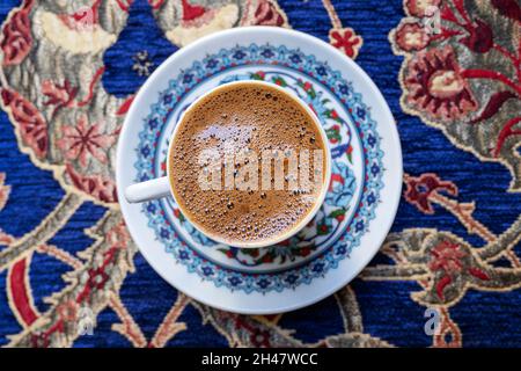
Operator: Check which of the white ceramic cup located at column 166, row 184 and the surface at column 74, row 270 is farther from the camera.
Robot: the surface at column 74, row 270
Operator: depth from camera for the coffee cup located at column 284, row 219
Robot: 34.3 cm
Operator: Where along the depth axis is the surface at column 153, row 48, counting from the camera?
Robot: 39.7 cm
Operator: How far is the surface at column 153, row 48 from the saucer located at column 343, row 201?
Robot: 11.7 cm
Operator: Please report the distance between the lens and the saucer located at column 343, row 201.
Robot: 36.1 cm
